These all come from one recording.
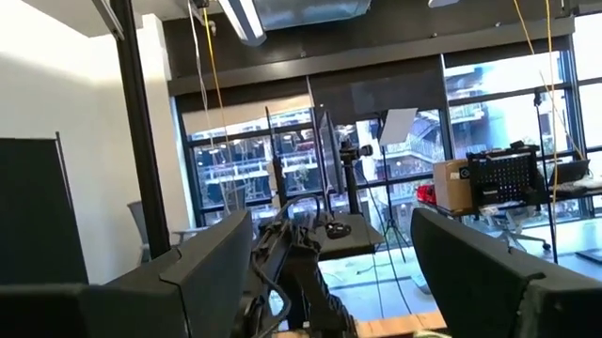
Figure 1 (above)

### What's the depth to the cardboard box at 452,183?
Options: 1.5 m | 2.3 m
2.3 m

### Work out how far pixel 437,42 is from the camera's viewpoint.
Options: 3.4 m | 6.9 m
3.4 m

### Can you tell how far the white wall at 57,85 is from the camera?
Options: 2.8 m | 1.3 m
2.8 m

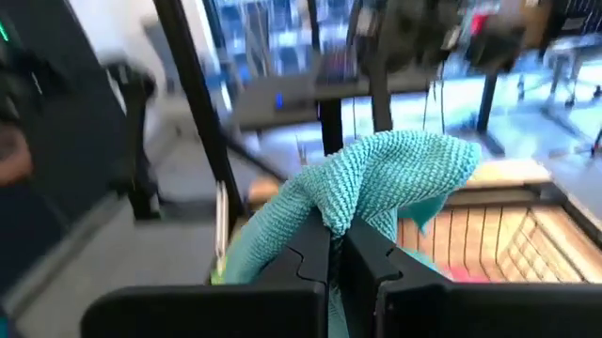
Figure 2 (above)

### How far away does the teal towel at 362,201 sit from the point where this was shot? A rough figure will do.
0.1 m

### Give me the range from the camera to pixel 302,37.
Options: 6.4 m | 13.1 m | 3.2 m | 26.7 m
3.2 m

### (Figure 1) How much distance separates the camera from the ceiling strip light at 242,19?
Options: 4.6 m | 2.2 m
2.2 m

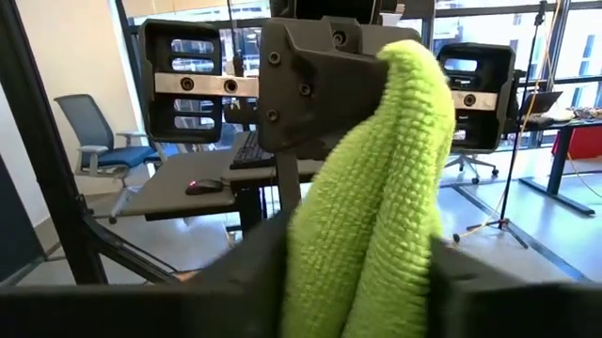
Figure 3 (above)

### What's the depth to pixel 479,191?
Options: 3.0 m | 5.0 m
3.0 m

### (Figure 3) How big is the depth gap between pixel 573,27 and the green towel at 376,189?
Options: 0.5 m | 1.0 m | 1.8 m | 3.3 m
3.3 m

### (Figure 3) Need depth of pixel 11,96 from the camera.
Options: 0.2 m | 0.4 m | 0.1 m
0.4 m

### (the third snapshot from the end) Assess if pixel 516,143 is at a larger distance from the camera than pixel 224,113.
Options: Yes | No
No

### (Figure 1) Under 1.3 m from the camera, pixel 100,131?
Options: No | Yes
No

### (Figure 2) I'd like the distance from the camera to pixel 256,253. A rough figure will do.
0.1 m

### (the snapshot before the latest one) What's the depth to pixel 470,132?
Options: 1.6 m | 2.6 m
2.6 m

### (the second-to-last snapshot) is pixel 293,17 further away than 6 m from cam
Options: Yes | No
No

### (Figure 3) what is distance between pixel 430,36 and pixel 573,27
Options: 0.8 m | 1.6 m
1.6 m

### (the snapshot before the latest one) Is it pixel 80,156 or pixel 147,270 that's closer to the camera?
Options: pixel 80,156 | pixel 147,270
pixel 147,270

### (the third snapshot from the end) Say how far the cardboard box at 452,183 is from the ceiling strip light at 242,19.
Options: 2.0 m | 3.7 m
2.0 m

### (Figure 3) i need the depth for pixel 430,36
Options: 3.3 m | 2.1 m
3.3 m

